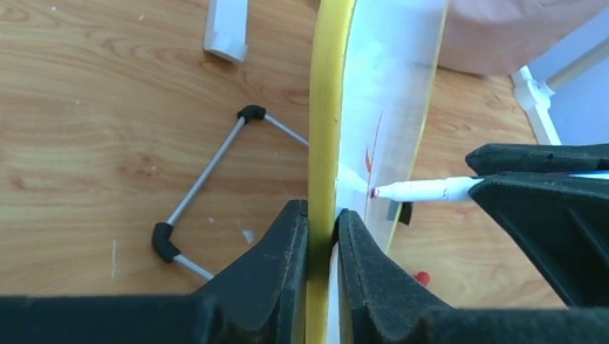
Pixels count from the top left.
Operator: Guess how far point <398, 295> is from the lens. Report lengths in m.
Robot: Roughly 0.083 metres.
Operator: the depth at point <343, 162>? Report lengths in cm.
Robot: 13.0 centimetres.
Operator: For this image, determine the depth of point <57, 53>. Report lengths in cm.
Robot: 33.6 centimetres.
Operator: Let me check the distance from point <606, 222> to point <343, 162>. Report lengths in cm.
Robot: Just about 11.6 centimetres.
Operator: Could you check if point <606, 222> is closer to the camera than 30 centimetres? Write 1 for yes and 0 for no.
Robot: 1
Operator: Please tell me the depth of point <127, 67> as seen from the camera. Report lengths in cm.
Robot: Around 36.3 centimetres.
